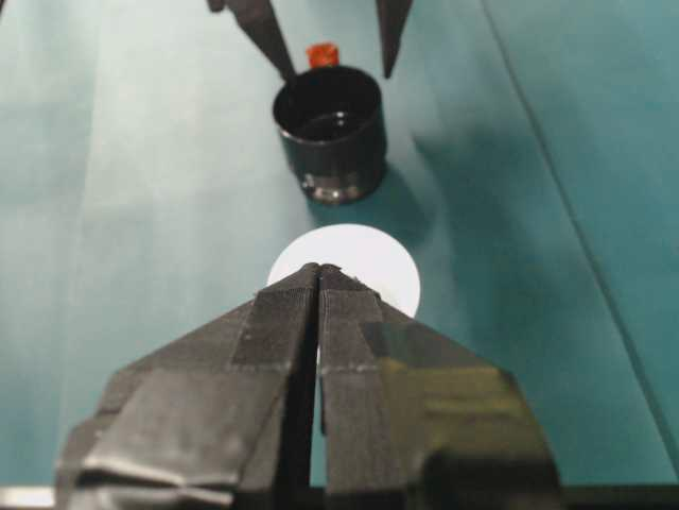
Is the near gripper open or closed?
Closed, or nearly so
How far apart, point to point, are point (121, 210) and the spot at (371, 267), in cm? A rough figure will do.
22 centimeters
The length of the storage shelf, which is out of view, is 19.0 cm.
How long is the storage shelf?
19.0 cm
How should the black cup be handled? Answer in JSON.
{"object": "black cup", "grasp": "grip the sides gently", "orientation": "keep upright", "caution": "it may contain something, so avoid tipping"}
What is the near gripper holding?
It doesn't appear to be holding anything, though its tips overlap a white round object in the view.
